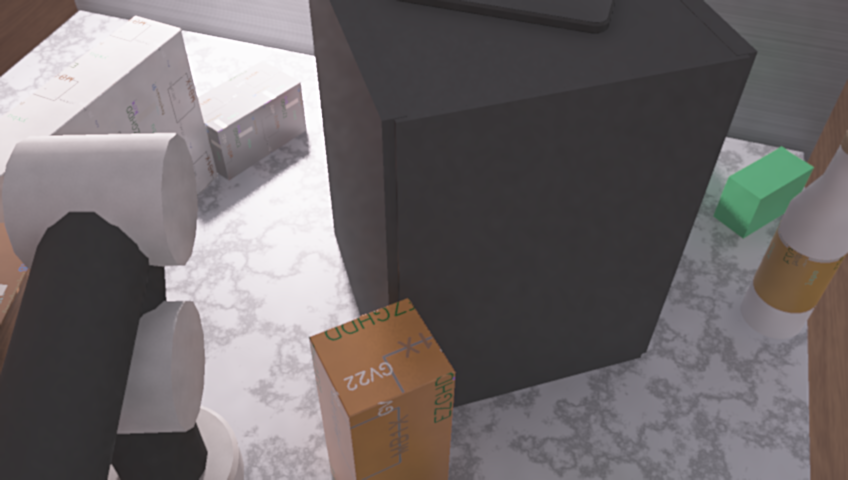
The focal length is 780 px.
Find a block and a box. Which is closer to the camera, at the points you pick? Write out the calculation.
Block: pixel (761, 191), depth ≈ 81.5 cm
Box: pixel (384, 397), depth ≈ 48.7 cm
Depths: 48.7 < 81.5
Closer: box
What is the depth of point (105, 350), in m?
0.447
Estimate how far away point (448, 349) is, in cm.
63.4
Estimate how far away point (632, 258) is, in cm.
62.1
